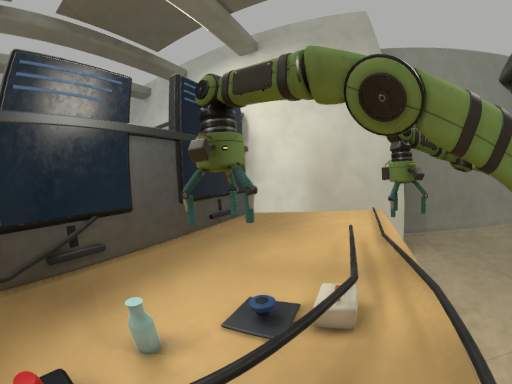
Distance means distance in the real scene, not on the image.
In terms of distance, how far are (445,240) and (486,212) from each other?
144.3 centimetres

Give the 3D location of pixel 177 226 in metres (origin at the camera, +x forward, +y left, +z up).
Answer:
(1.126, 0.425, -0.187)

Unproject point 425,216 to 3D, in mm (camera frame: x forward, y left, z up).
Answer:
(3162, -3098, -448)

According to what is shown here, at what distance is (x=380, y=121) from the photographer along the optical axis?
19.1 centimetres

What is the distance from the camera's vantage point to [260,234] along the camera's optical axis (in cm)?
110.4

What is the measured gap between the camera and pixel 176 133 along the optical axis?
110.4 cm

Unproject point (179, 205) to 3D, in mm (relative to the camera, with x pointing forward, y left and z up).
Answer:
(1151, 419, -74)

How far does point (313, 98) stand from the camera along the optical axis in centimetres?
25.9

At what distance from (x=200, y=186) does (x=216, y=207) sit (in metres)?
0.238

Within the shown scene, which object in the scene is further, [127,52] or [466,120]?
[127,52]

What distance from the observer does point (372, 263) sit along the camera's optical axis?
1.891 ft

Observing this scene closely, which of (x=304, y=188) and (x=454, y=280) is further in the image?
(x=304, y=188)

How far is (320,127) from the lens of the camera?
2730 mm

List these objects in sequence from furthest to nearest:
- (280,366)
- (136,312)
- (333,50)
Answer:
(136,312) → (280,366) → (333,50)

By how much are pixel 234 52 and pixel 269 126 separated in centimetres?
153.1

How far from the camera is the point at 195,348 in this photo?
297 millimetres

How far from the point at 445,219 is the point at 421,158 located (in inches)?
48.90

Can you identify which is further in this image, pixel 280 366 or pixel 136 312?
pixel 136 312

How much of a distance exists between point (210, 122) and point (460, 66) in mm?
5213

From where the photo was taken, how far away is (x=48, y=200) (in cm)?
50.5

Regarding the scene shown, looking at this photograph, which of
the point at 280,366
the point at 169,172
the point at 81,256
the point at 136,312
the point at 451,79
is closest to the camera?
the point at 280,366

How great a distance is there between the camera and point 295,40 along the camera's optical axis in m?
2.729

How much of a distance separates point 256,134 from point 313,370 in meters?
3.100
